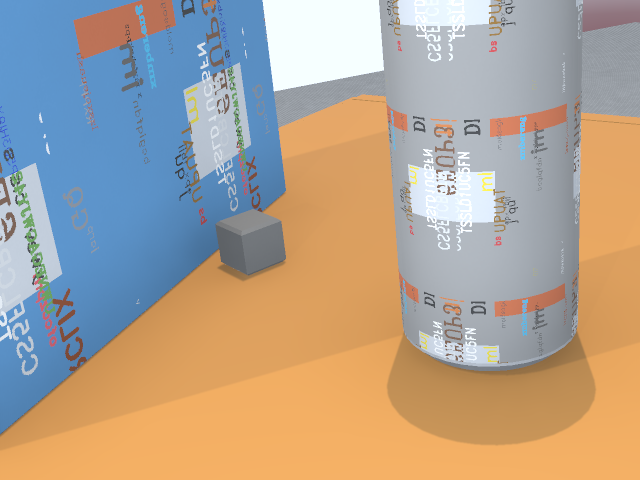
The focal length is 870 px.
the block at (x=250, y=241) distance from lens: 32.3 centimetres
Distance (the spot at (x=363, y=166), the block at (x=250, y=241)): 12.8 centimetres
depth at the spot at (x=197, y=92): 33.2 centimetres
